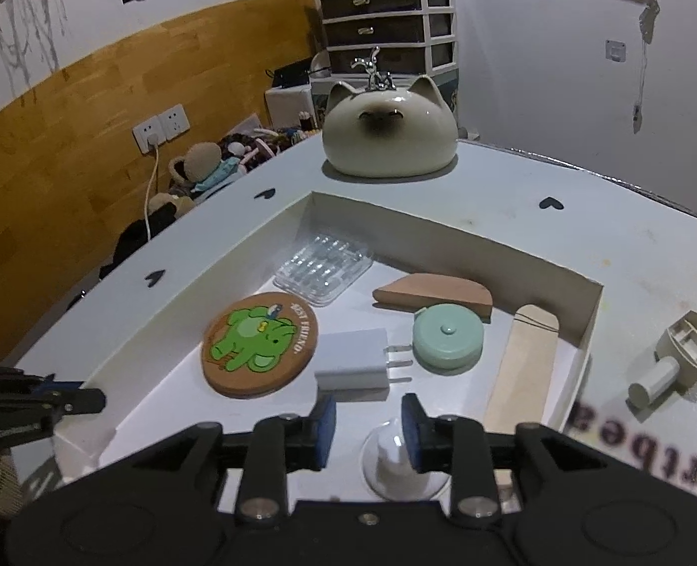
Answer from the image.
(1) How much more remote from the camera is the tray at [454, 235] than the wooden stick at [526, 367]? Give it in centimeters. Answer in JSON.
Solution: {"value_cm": 5.9}
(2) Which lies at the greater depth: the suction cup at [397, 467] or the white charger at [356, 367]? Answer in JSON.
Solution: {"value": "white charger"}
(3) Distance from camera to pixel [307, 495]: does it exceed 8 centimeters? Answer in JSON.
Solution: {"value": true}
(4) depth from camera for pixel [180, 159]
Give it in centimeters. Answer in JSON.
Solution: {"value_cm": 92.3}
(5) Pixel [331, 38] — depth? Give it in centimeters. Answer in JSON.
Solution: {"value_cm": 90.7}
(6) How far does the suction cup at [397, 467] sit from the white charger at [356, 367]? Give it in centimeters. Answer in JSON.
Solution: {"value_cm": 6.7}
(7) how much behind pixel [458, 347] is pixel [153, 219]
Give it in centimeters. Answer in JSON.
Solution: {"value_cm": 54.2}
